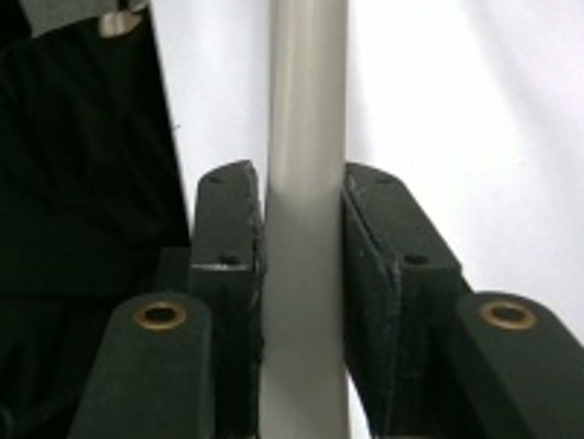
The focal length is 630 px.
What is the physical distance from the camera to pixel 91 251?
0.988 ft

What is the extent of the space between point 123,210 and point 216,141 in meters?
0.128

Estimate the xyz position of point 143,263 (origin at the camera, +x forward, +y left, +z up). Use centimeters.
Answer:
(31.4, 7.5, -2.2)

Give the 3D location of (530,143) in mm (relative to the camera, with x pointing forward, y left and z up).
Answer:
(209, -76, 25)

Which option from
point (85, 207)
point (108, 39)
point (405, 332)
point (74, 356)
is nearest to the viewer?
point (405, 332)

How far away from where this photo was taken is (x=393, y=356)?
3.02 inches

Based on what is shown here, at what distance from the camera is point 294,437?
0.086 metres

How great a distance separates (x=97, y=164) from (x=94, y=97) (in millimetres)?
43

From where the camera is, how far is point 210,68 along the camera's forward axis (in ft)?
0.787

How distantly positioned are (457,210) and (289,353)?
130 mm

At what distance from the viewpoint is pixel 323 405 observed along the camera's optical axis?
0.286 feet

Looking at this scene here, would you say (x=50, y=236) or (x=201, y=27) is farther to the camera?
(x=50, y=236)

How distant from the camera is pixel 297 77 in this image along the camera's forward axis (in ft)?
0.310

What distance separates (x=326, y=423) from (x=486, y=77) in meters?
0.167

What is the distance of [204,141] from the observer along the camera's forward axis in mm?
228

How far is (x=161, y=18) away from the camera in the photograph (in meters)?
0.254

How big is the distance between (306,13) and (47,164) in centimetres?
27.8

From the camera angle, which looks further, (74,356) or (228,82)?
(74,356)

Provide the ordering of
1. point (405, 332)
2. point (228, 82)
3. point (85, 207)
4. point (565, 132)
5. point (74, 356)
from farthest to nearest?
1. point (85, 207)
2. point (74, 356)
3. point (228, 82)
4. point (565, 132)
5. point (405, 332)

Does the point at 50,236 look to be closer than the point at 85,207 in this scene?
Yes

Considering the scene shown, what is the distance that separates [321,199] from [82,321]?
0.220 meters

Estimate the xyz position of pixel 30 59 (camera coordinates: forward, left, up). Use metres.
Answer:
(0.379, 0.165, 0.100)

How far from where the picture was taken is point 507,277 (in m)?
0.194
